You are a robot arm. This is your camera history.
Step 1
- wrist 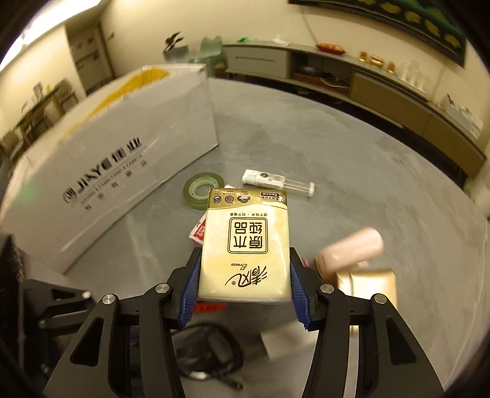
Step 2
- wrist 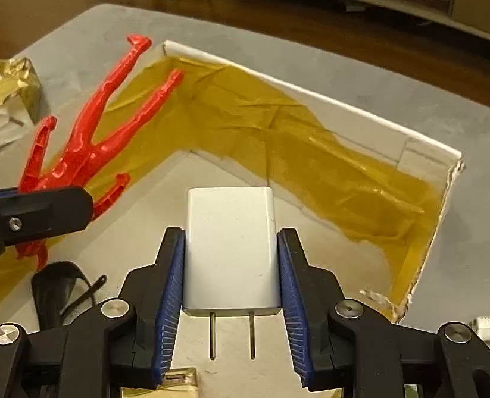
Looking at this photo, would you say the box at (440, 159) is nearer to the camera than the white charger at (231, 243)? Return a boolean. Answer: false
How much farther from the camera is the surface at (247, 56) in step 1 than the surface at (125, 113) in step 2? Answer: 37.7 inches
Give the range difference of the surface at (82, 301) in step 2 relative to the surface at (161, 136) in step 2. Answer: roughly -2.4 inches
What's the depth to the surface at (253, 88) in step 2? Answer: roughly 9.0 inches
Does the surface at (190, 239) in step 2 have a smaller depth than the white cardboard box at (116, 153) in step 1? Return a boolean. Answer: true
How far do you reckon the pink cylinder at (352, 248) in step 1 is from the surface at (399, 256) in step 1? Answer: roughly 3.6 inches
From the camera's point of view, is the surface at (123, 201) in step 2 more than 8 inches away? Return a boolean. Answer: true
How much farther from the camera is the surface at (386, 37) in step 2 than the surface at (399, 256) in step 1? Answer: 44.5 inches
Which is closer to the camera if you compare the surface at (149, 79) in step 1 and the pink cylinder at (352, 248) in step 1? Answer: the pink cylinder at (352, 248) in step 1
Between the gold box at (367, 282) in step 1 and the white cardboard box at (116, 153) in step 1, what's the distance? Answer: roughly 9.6 inches
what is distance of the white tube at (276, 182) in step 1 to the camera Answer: roughly 8.1 inches
